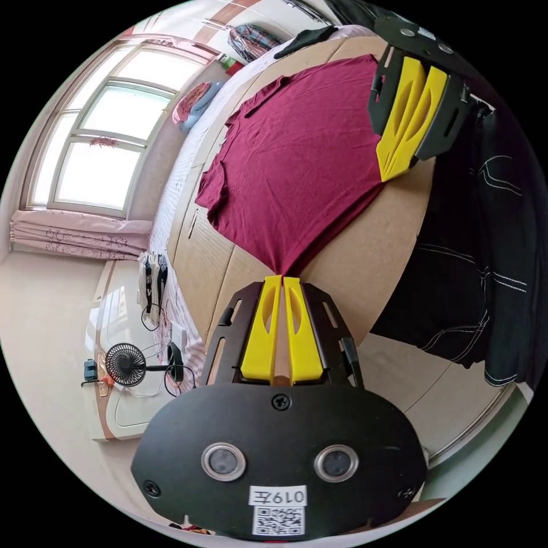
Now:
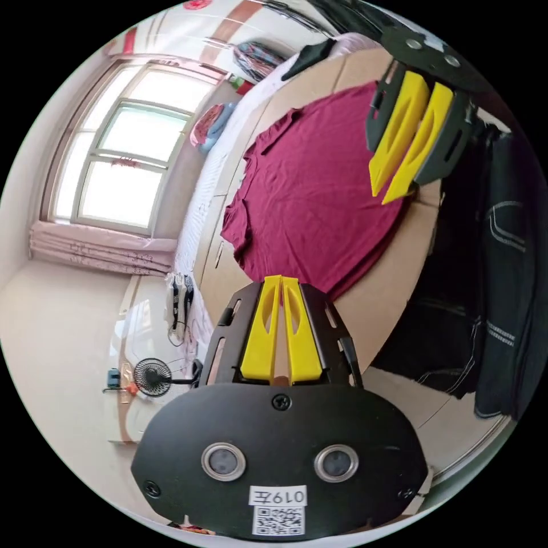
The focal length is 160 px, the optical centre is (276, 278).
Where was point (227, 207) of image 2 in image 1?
[204, 173]
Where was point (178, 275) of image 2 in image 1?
[152, 254]
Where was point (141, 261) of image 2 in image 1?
[115, 245]
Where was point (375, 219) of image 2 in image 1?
[371, 155]
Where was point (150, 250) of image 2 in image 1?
[125, 232]
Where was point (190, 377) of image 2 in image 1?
[166, 362]
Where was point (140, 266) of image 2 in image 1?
[114, 250]
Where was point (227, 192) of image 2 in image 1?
[205, 161]
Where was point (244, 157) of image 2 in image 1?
[226, 123]
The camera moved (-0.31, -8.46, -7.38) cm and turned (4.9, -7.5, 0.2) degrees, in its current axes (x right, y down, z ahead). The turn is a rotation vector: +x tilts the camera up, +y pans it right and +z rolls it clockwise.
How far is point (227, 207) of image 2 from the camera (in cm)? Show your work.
Match in image 1: (204, 173)
Lens distortion: too large to triangulate
Depth ~ 91.3 cm
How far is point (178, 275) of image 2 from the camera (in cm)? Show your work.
Match in image 1: (152, 254)
Lens distortion: too large to triangulate
Depth ~ 164.4 cm
